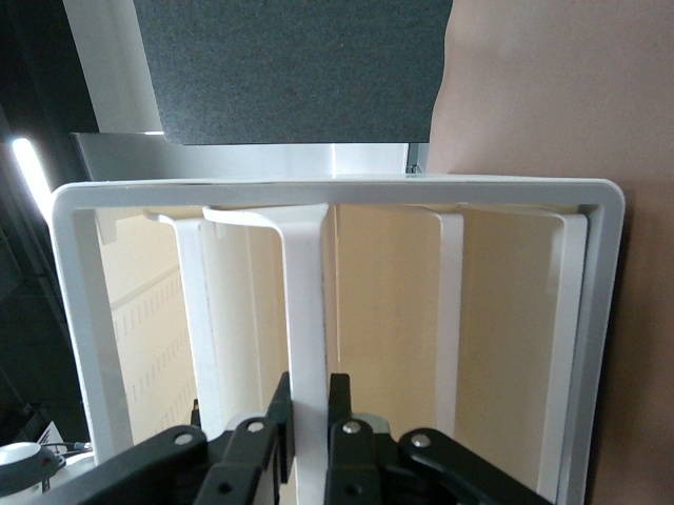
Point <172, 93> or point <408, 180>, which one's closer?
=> point <408, 180>
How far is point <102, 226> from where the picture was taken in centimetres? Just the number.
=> 22
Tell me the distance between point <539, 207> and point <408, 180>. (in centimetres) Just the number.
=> 7
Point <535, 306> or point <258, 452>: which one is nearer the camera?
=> point <258, 452>
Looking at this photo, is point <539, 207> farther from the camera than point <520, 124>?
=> nope
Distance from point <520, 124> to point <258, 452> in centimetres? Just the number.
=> 32
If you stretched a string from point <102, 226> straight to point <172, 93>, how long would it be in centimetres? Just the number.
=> 271
